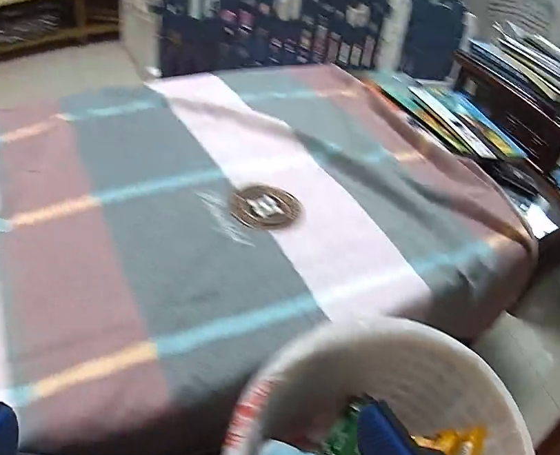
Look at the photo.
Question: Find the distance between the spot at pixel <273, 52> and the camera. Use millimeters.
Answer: around 1787 millimeters

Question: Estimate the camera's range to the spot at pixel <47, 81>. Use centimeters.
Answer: around 173.0 centimeters

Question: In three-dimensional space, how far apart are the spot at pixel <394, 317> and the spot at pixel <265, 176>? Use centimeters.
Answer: around 23.0 centimeters

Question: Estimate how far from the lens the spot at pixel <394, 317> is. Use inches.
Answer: around 16.0 inches

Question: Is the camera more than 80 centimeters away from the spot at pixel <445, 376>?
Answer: no

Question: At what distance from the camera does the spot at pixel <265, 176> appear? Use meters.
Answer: around 0.523 meters

